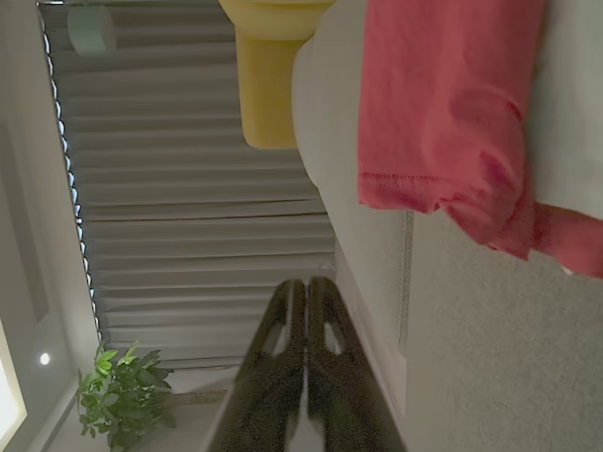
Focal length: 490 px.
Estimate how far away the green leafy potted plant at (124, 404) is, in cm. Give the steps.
Physical size ~ 62.7 cm
Opposite edges: (79, 409), (171, 400)
Size in the image = sqrt((171 - 79)**2 + (409 - 400)**2) = 92 px
Distance from the camera = focal length * physical size / size in the image = 490 * 62.7 / 92 = 333.9 cm
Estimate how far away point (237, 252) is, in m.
3.954
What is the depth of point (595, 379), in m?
0.169
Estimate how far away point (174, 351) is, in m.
4.249
